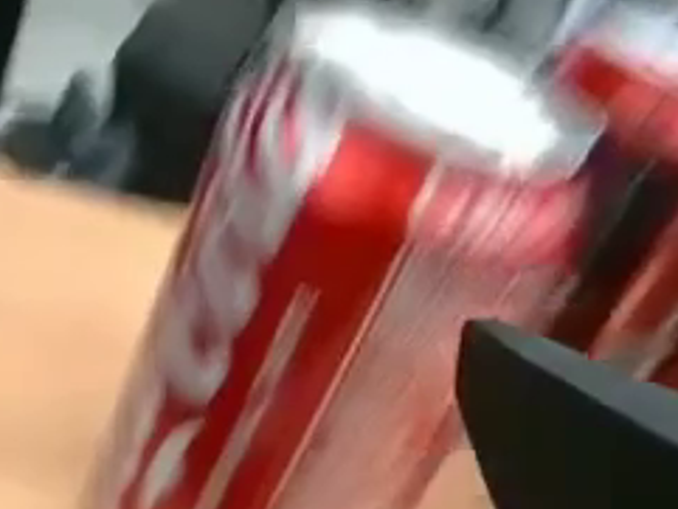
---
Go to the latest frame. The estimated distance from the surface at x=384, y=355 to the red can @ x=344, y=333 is 0.8 centimeters.
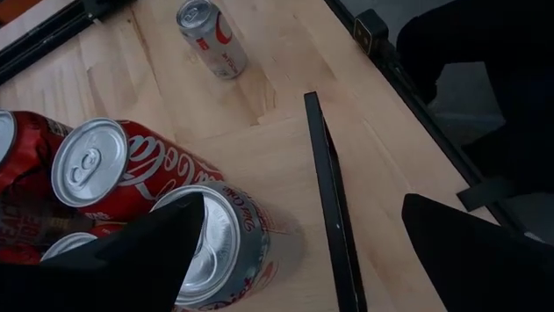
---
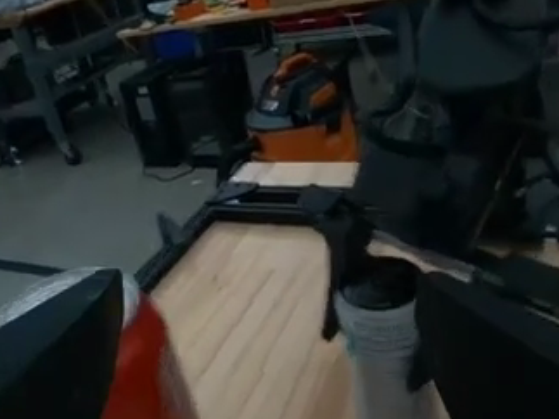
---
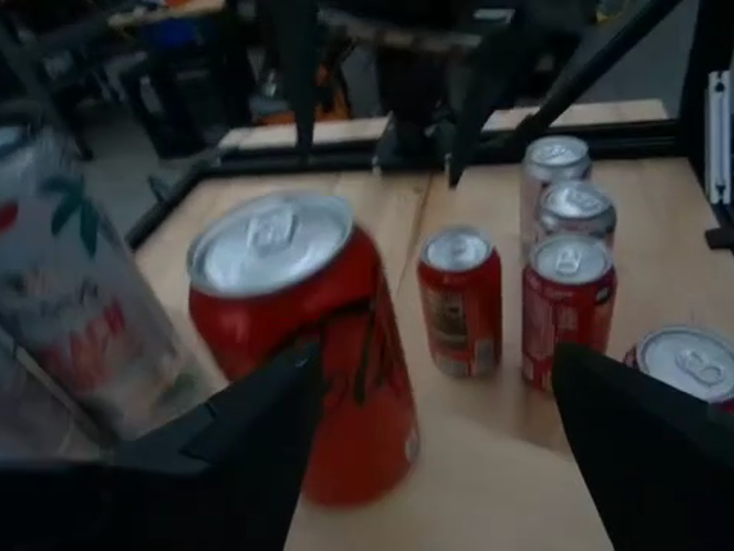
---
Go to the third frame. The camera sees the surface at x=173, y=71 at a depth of 302.1 centimeters.
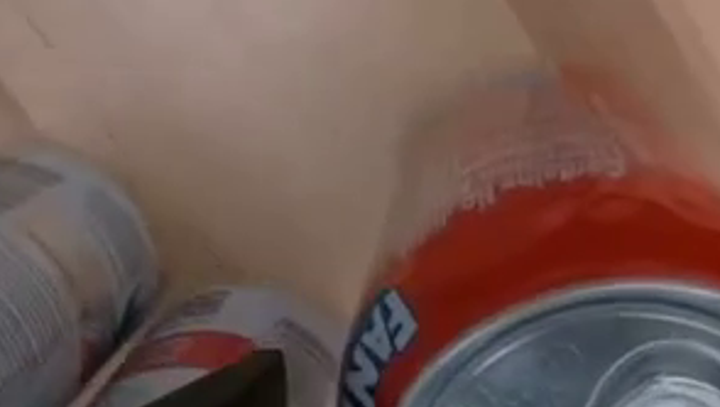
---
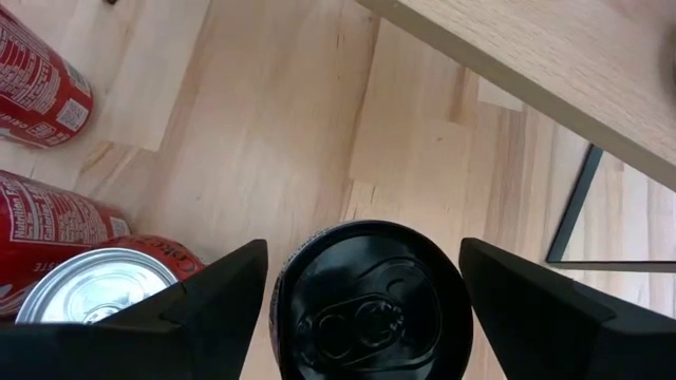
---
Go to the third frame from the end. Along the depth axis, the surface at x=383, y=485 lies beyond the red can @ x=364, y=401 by 3.1 centimeters.
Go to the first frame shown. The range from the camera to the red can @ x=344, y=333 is 16.0 centimeters.
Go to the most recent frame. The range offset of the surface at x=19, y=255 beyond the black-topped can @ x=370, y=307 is 4.0 centimeters.
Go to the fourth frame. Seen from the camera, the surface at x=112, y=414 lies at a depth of 23.2 centimeters.
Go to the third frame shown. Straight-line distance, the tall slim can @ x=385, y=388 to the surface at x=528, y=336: 30.4 centimeters.
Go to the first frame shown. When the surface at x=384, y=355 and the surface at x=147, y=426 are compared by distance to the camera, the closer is the surface at x=384, y=355.
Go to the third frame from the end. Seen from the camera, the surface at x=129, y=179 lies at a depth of 295.0 centimeters.
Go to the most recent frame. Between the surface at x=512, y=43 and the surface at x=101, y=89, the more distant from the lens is the surface at x=101, y=89.
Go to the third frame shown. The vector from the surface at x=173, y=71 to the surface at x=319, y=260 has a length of 256.9 centimeters.
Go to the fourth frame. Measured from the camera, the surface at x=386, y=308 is 16.6 centimeters away.
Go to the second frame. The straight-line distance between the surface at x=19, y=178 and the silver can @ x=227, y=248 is 17.3 centimeters.
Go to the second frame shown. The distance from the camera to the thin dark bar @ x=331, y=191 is 21.0 centimeters.
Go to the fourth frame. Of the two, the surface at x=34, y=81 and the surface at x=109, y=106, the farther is the surface at x=109, y=106.
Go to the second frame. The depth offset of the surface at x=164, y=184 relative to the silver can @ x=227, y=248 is 4.9 centimeters.
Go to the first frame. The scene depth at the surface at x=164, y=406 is 18.3 centimeters.
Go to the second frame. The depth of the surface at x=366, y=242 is 35.6 centimeters.
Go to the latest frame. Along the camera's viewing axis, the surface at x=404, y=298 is 9.6 centimeters out.
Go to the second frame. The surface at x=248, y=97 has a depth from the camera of 46.9 centimeters.
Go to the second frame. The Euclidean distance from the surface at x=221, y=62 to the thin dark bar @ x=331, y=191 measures 32.4 centimeters.
